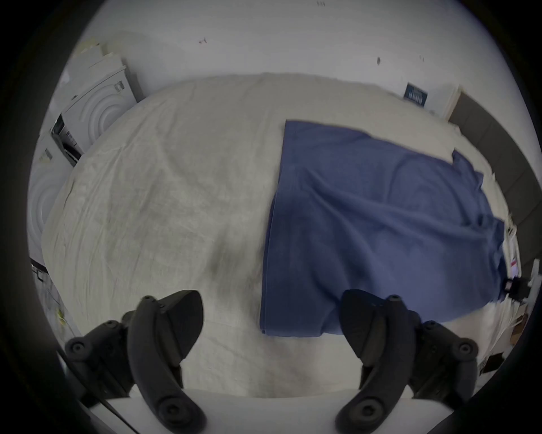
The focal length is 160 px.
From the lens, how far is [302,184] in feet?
0.64

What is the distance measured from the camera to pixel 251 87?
41.4 centimetres

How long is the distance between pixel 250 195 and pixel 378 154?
0.770 ft

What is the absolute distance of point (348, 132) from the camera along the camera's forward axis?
0.26 meters

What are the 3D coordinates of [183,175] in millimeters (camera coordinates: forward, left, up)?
(213, 134, 64)

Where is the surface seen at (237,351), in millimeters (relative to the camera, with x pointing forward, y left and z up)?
(112, 32, -123)

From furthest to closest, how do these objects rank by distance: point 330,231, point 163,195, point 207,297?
point 163,195 → point 330,231 → point 207,297

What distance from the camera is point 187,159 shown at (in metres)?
0.23

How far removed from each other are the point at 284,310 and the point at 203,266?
0.09 m

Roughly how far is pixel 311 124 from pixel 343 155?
3.78 inches

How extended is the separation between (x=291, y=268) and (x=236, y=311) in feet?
0.22

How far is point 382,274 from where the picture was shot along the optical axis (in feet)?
0.46

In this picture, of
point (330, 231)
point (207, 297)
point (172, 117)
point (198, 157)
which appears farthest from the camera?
point (172, 117)

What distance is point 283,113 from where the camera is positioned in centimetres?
29.2

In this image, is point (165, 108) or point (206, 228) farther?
point (165, 108)

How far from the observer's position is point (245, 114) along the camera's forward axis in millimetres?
296

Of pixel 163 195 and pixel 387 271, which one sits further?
pixel 163 195

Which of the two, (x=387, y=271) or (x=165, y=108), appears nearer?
(x=387, y=271)

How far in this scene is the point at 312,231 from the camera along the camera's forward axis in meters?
0.17

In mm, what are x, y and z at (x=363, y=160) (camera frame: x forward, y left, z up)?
(220, -147, 92)

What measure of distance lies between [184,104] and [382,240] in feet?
1.99

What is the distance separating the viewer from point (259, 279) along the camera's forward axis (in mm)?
146

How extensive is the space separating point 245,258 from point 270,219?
0.05 meters
